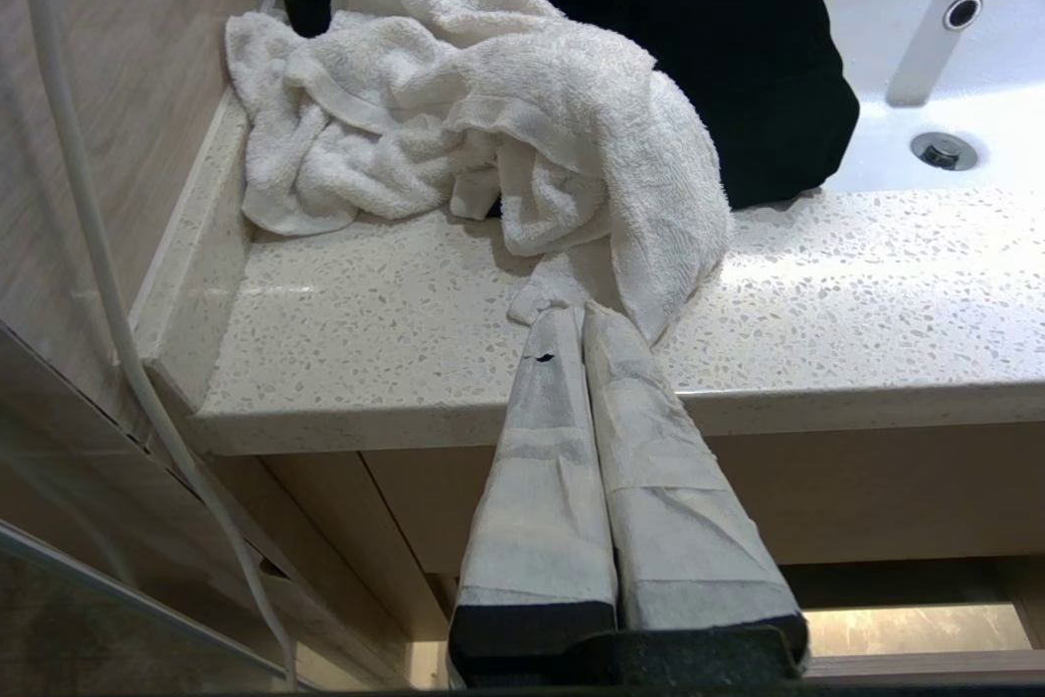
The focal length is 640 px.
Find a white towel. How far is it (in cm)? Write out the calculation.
Pixel: (452, 86)
Edge pixels: (226, 46), (729, 228)
Apparent size = √((729 − 226)² + (228 − 46)²) = 535 px
Physical size ≈ 29.0 cm
Depth = focal length × physical size ÷ apparent size = 640 × 29.0 ÷ 535 = 34.7 cm
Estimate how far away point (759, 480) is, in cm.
43.2
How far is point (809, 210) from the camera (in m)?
0.36
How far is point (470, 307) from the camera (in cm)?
32.2
